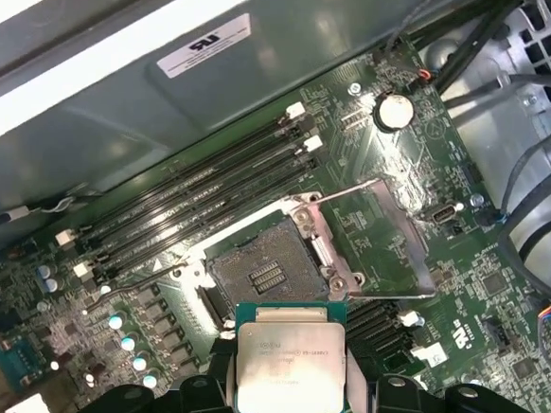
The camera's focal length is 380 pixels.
Operator: Give the 3D distance separating the open socket at (265, 268) and the surface at (309, 216). Use centimetres. No need to be exact.
Robot: The estimated distance from the surface at (309, 216) to the open socket at (265, 268) is 4 centimetres.
Operator: Give the 3D distance separating the surface at (478, 365) and the cpu at (292, 358). Use centimetres. No need to be exact.
Robot: The estimated distance from the cpu at (292, 358) to the surface at (478, 365) is 16 centimetres.
Operator: Give the 3D distance separating the surface at (348, 242) and the surface at (311, 69). Use centimetres. No need to be exact.
Robot: The estimated distance from the surface at (311, 69) to the surface at (348, 242) is 10 centimetres.
Operator: Give the 3D distance separating the surface at (189, 314) and the surface at (447, 260). Use centimetres. No need to be exact.
Robot: The estimated distance from the surface at (447, 260) to the surface at (189, 314) is 16 centimetres.
Operator: Looking at this photo, what's the depth of the cpu at (292, 358) in centimetres? No need to be exact.
Robot: The range from the camera to the cpu at (292, 358) is 14 centimetres.
